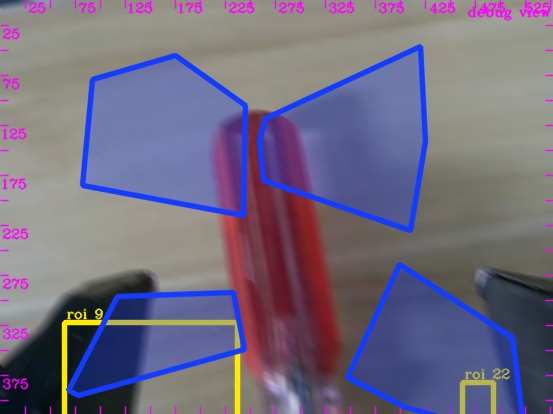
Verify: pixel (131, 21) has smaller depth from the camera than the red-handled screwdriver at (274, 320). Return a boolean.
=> False
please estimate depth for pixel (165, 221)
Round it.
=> 14 centimeters.
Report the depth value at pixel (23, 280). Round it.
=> The camera is 13 centimeters from pixel (23, 280).
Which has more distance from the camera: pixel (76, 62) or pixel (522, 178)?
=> Pixel (76, 62).
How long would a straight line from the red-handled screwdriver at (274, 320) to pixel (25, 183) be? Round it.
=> 9 centimeters or so.
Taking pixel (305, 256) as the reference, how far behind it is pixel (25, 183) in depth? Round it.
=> The gap is 3 centimeters.
